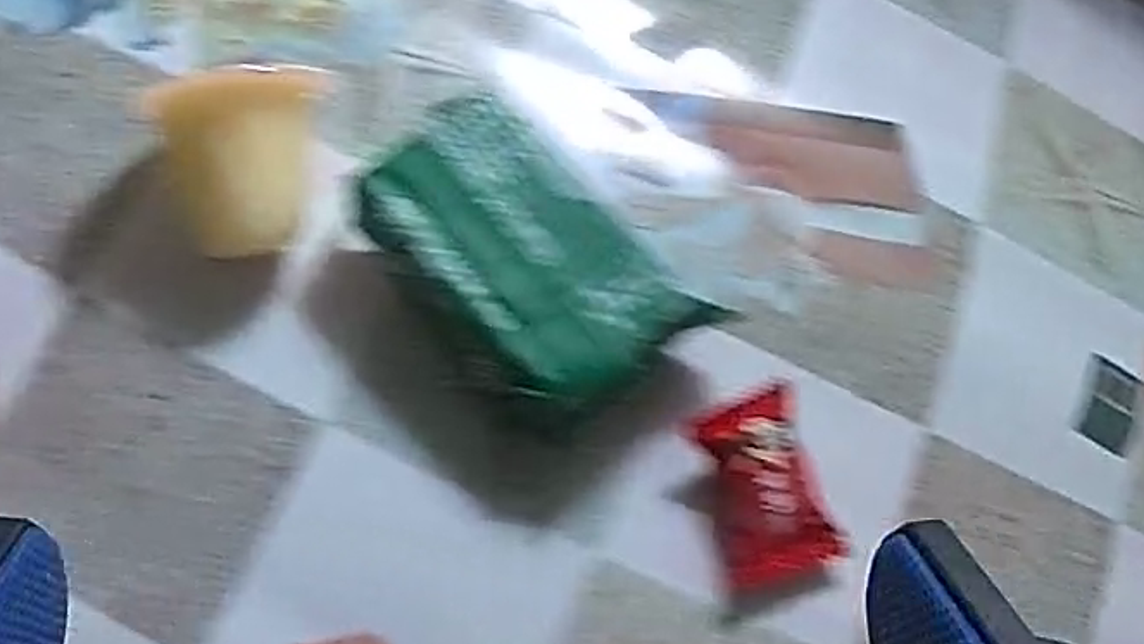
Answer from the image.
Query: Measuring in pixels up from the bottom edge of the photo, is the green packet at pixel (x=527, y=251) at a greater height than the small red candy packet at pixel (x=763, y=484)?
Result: yes
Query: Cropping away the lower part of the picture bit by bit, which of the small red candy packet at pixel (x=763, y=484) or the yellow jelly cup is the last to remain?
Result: the yellow jelly cup
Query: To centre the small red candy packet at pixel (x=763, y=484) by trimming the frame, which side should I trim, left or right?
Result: left
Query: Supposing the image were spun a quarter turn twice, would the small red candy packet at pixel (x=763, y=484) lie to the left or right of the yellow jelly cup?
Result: left
